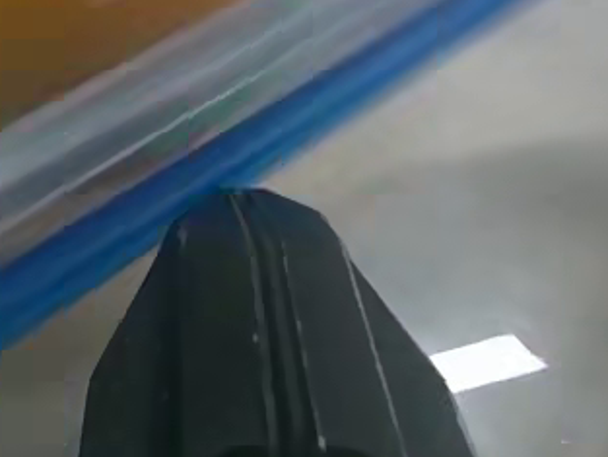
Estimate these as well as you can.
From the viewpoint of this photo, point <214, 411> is 0.06 m away.
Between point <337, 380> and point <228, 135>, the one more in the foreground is point <337, 380>.
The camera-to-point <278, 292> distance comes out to 0.07 m.
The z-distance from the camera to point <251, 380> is 0.06 m.
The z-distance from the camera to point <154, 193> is 0.09 m.
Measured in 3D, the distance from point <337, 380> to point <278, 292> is 0.01 m.
